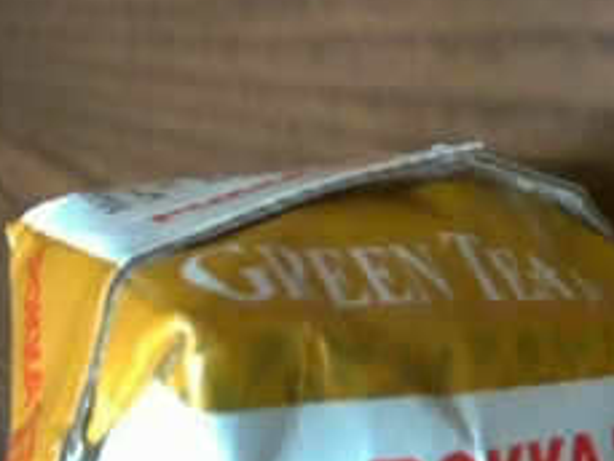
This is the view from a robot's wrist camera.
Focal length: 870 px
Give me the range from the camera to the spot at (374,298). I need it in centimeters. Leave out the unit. 6.3
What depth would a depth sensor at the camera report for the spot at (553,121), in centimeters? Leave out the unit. 10.3
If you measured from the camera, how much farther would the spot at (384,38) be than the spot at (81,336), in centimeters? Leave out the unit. 5.6
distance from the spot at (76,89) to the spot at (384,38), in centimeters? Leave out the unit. 8.0
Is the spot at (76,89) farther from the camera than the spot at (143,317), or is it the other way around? spot at (76,89)
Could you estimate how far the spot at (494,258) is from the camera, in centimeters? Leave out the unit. 7.3
